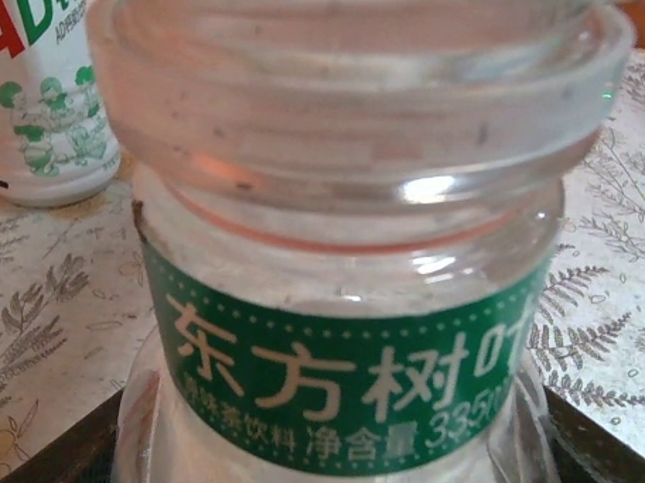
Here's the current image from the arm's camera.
Q1. Estimate depth: point (84,472). Tell me briefly.
A1. It's about 0.072 meters away.

Q2. which is nearer, point (99,420) or point (14,61)
Tell me briefly.
A2. That's point (99,420).

Q3. Please report the distance between the lens and point (30,326). Tell me briefly.
A3. It's roughly 0.216 meters from the lens.

